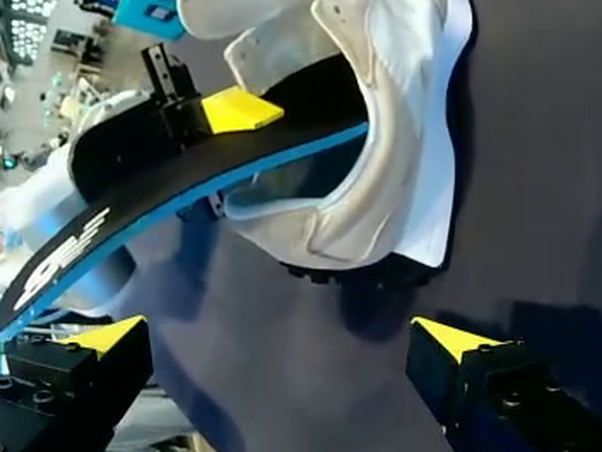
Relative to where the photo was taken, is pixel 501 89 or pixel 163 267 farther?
pixel 163 267

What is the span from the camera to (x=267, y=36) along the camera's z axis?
19.1 cm

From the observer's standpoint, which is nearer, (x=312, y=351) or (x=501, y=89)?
(x=501, y=89)

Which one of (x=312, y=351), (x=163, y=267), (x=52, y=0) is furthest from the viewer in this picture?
(x=52, y=0)

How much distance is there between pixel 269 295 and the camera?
33.2 centimetres

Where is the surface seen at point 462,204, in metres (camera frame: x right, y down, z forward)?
(0.097, -0.011, 0.202)

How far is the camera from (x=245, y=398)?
1.129 feet

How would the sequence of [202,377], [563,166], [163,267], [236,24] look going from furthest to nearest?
[163,267], [202,377], [236,24], [563,166]

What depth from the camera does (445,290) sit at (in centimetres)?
20.5

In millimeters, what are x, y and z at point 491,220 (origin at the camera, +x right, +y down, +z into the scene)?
(110, -1, 187)

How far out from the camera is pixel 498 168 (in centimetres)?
18.5

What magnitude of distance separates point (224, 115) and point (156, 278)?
45.0 centimetres

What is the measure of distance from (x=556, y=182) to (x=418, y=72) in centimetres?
9.6

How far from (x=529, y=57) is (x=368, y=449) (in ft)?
0.930

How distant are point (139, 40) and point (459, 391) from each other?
502.3cm

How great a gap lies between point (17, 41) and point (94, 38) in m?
1.992

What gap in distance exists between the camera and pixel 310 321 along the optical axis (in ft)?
0.946

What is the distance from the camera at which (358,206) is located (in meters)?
0.159

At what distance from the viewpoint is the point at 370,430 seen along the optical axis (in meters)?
0.230

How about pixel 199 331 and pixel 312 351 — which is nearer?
pixel 312 351

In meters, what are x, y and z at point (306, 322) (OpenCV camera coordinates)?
(0.005, 0.080, 0.291)

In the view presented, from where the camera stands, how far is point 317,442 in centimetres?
26.5
